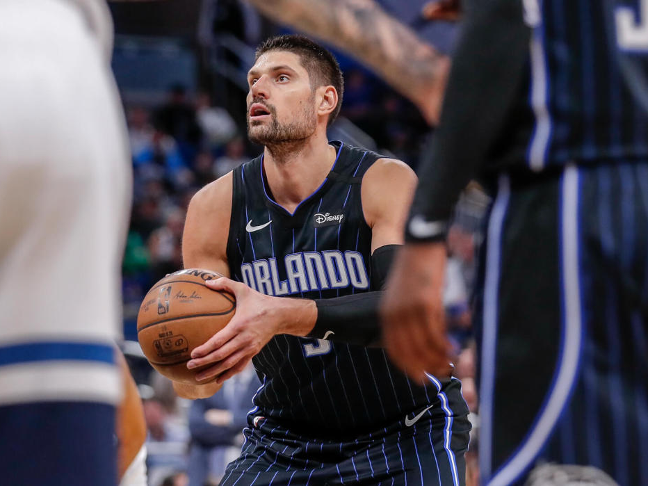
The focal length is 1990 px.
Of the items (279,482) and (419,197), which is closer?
(419,197)

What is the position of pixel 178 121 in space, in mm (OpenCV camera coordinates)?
(-2609, -2179, 35633)

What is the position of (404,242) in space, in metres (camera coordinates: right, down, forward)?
(0.17, 0.00, 4.31)

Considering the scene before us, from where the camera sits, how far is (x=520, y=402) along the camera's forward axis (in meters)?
4.13

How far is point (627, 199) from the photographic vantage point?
4.13 m

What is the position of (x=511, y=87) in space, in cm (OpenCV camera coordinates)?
(39, -32, 417)

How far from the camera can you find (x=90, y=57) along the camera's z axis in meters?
3.69

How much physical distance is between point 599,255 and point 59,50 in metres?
1.21

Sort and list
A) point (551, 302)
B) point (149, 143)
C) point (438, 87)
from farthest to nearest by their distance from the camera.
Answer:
point (149, 143) → point (438, 87) → point (551, 302)

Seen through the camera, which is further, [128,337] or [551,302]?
[128,337]

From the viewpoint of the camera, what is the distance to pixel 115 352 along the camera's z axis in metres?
3.81

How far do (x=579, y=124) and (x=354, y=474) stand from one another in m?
3.36

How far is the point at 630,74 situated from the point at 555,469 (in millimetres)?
863

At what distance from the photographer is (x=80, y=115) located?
3.54m

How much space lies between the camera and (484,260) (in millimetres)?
4379

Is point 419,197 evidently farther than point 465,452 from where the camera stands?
No

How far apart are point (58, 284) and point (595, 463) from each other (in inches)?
47.3

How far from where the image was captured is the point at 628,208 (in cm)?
411

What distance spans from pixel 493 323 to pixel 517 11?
0.67m

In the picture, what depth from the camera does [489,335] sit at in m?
4.27

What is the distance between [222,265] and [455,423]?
1.17 m

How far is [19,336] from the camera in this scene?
11.4 ft

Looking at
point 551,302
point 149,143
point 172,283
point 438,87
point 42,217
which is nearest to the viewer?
point 42,217
